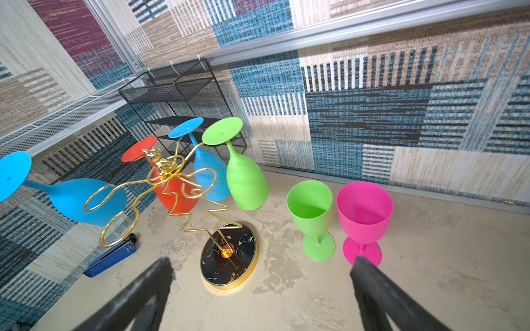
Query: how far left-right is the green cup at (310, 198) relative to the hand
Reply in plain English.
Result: Something like 104 millimeters right.
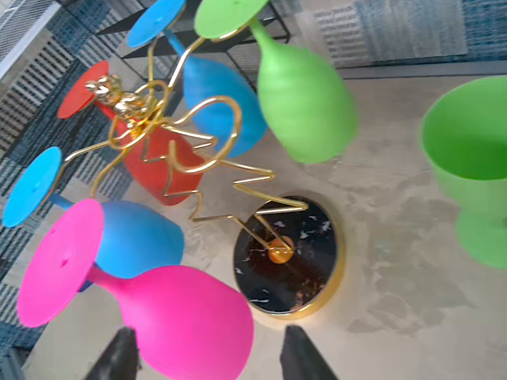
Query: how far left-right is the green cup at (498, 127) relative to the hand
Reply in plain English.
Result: Something like 234 millimeters right.
